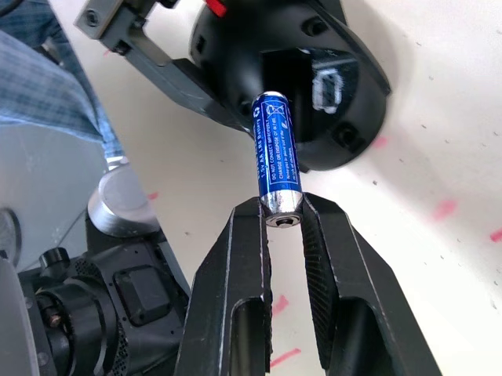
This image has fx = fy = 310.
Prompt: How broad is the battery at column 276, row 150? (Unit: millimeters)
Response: It measures about 13 millimeters.

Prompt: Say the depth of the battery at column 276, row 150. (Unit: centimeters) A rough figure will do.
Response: I'd say 10 centimeters.

